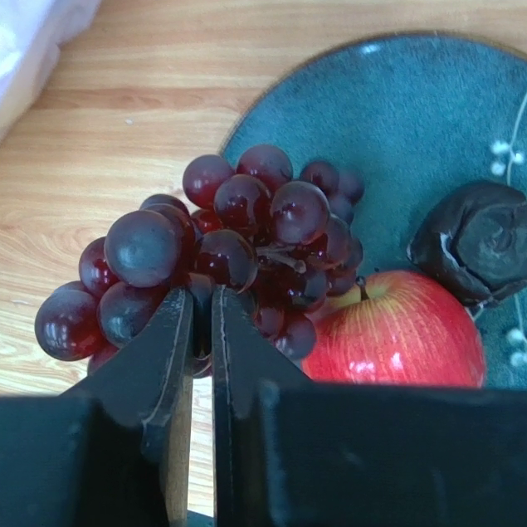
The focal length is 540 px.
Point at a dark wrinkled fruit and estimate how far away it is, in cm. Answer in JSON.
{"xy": [485, 238], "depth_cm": 22.8}
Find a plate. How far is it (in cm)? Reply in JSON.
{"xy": [433, 109], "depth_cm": 27.6}
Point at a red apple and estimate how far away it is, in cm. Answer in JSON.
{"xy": [396, 328], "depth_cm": 21.9}
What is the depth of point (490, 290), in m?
0.232
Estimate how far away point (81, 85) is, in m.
0.367
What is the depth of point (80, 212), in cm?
37.0
